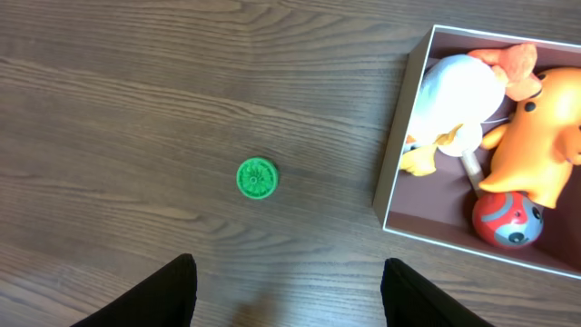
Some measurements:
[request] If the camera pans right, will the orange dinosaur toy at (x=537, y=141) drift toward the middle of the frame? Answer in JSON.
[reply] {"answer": "yes"}
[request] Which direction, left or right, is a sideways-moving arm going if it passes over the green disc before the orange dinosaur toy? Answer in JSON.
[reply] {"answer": "right"}
